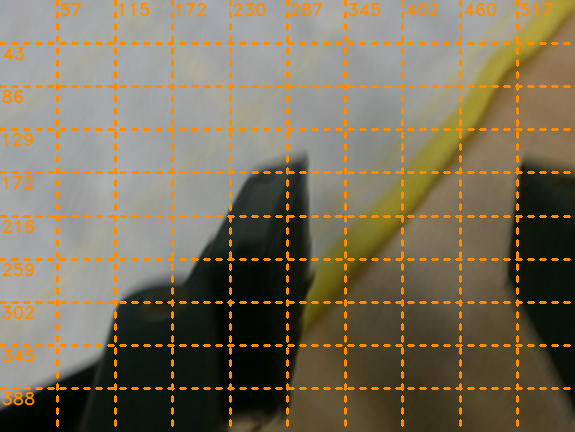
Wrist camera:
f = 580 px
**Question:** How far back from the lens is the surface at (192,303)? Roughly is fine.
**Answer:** Around 7 cm

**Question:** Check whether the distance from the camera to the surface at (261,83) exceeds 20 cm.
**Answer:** No

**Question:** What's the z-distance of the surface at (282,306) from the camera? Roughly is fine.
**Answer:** Around 8 cm

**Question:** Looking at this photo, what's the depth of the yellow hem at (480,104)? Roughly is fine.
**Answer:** Around 13 cm

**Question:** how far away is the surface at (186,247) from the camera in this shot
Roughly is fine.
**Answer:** Around 13 cm

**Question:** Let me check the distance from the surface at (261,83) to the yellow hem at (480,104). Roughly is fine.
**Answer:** Around 5 cm

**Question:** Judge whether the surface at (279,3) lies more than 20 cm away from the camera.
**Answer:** No

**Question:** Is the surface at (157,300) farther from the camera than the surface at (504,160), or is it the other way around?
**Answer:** The surface at (504,160)

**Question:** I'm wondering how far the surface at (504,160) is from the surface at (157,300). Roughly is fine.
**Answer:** Around 9 cm

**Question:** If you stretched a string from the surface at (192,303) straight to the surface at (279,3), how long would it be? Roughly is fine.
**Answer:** Around 11 cm

